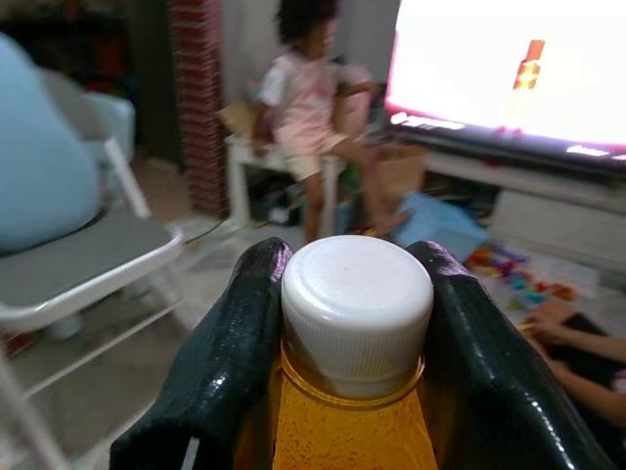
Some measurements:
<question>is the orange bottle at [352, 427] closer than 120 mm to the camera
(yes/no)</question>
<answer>yes</answer>
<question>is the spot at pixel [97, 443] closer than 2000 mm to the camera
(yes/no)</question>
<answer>yes</answer>
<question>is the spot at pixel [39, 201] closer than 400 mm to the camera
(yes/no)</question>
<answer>no</answer>
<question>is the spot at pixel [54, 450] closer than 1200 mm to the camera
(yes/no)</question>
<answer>yes</answer>
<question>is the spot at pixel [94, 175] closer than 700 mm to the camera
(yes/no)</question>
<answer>no</answer>
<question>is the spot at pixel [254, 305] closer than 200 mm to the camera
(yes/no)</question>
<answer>yes</answer>
